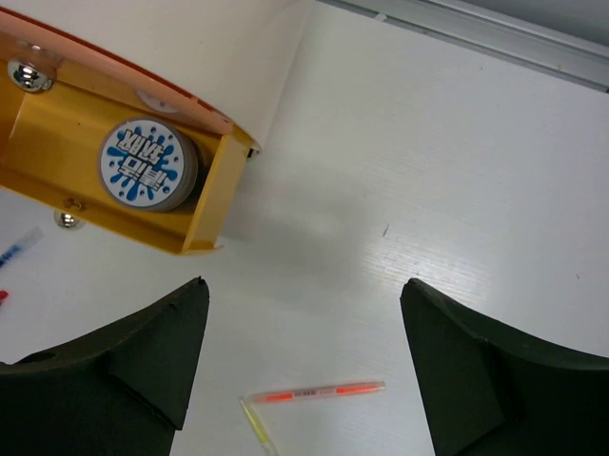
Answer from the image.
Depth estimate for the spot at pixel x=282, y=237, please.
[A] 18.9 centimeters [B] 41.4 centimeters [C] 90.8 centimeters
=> [B] 41.4 centimeters
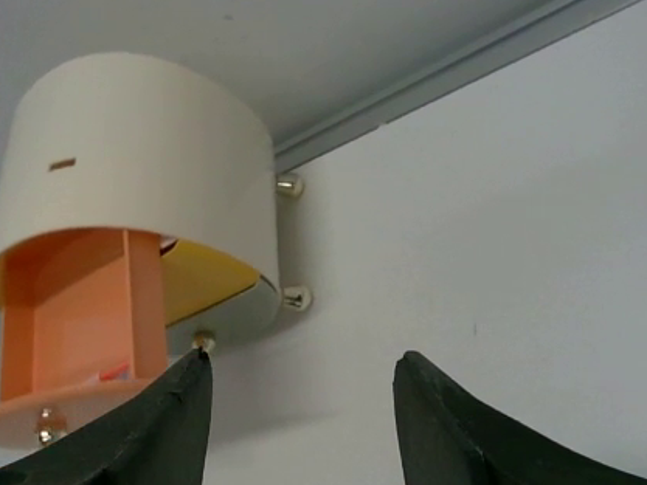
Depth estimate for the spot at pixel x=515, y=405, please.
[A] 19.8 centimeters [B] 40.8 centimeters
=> [B] 40.8 centimeters
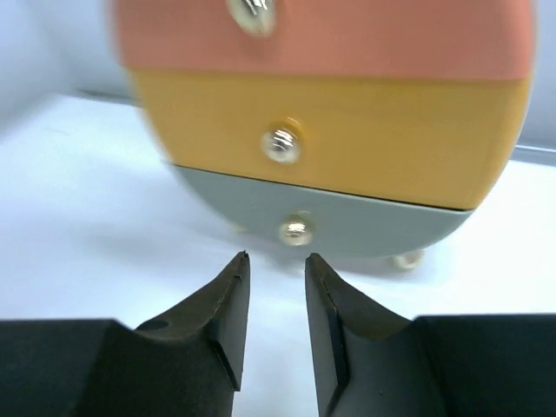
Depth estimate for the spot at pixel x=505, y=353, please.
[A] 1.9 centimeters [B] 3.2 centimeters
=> [B] 3.2 centimeters
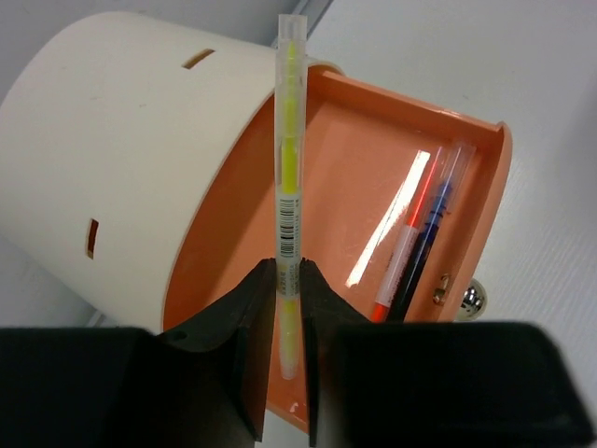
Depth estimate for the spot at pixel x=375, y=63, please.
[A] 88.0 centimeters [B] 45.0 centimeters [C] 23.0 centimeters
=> [B] 45.0 centimeters
